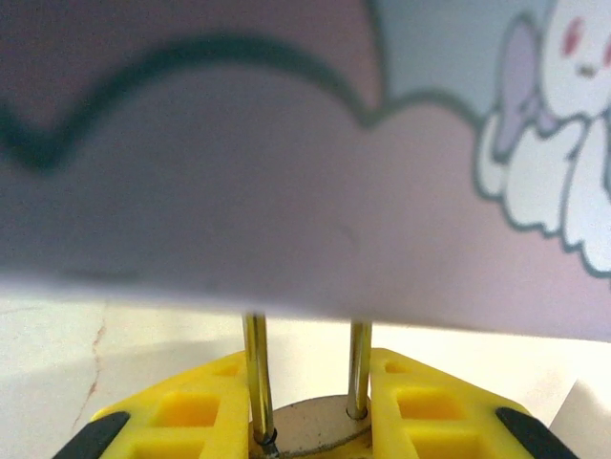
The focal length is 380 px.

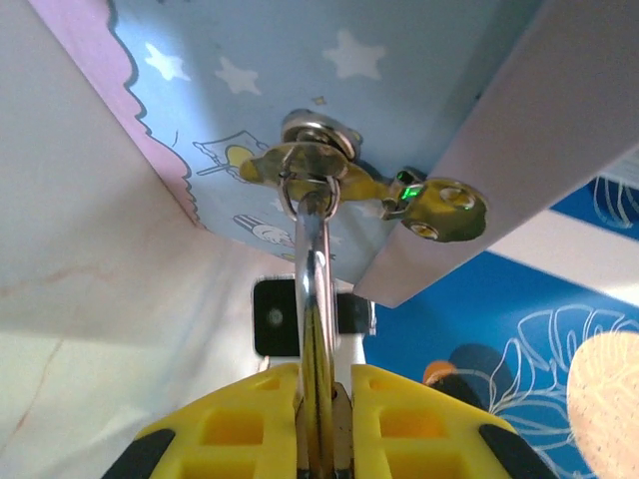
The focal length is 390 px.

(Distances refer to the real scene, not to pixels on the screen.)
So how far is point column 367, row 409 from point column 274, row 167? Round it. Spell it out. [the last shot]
Five centimetres
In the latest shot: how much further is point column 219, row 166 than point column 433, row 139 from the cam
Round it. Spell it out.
Three centimetres
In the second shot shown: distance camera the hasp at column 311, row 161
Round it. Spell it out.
Seven centimetres
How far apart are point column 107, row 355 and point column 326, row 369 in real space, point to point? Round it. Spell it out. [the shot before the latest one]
Eight centimetres
